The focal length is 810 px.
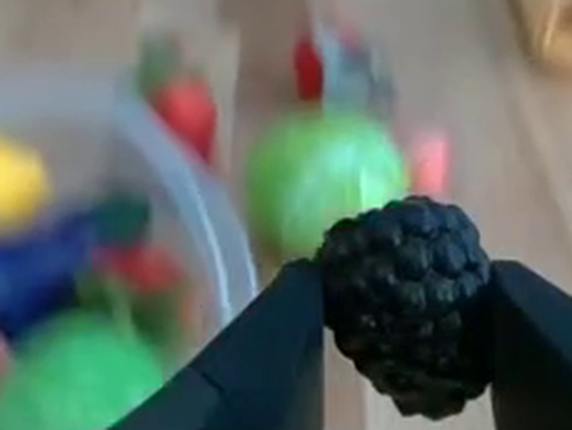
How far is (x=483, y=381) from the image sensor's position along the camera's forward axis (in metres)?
0.102

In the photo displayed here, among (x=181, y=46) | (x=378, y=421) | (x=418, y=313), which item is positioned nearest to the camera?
(x=418, y=313)

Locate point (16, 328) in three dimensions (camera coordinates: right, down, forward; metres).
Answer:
(-0.066, 0.028, 0.206)

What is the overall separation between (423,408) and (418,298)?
1.6 cm

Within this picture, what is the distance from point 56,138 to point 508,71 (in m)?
0.180

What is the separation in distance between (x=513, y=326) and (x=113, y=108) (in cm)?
25.5

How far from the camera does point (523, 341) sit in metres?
0.085

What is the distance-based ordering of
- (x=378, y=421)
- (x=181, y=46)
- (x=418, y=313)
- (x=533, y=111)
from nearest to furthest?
(x=418, y=313) → (x=378, y=421) → (x=533, y=111) → (x=181, y=46)

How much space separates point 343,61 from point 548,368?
229 millimetres

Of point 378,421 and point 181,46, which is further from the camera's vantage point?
point 181,46

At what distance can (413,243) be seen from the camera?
102 mm

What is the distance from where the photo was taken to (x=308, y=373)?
79 mm

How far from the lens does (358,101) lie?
0.992ft

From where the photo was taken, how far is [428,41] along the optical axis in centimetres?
34.3

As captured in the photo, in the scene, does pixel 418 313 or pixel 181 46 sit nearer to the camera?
pixel 418 313

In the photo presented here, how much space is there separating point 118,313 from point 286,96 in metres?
0.146

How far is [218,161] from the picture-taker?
29.6 cm

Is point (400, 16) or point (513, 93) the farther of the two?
point (400, 16)

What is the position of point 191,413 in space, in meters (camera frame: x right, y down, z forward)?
(-0.007, 0.016, 0.067)

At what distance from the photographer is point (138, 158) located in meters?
0.299

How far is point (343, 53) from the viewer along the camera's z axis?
297 millimetres

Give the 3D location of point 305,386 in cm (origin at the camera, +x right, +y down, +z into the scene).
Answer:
(0.2, 1.6, 7.7)

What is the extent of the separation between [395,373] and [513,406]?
0.017m
